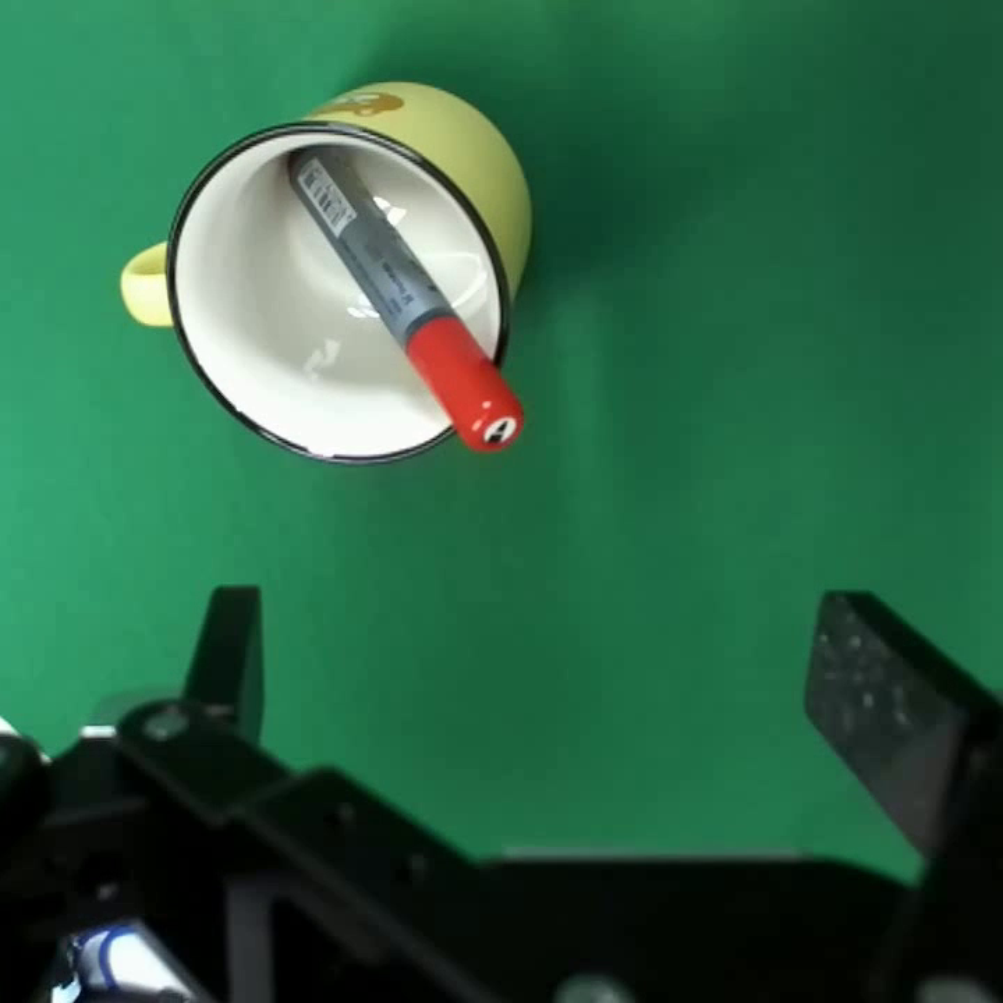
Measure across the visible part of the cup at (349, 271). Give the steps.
True size: about 11.4 cm
Edge pixels: (236, 415), (477, 111)
Size in the image = sqrt((477 - 236)^2 + (415 - 111)^2) = 388 px
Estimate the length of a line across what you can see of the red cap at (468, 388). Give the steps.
True size: about 4.0 cm
Edge pixels: (426, 323), (506, 445)
Size in the image = sqrt((506 - 426)^2 + (445 - 323)^2) = 146 px
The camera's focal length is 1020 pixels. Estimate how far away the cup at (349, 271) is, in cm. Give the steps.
Distance from the camera = focal length * true size / size in the image = 1020 * 11.4 / 388 = 30.0 cm
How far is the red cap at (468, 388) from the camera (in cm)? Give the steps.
Distance from the camera = focal length * true size / size in the image = 1020 * 4.0 / 146 = 27.9 cm
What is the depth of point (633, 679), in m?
0.428
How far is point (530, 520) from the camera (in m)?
0.400
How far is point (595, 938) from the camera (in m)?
0.078
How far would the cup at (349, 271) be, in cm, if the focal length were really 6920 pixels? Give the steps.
Distance from the camera = focal length * true size / size in the image = 6920 * 11.4 / 388 = 203.3 cm
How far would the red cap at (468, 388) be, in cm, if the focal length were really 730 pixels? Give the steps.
Distance from the camera = focal length * true size / size in the image = 730 * 4.0 / 146 = 20.0 cm
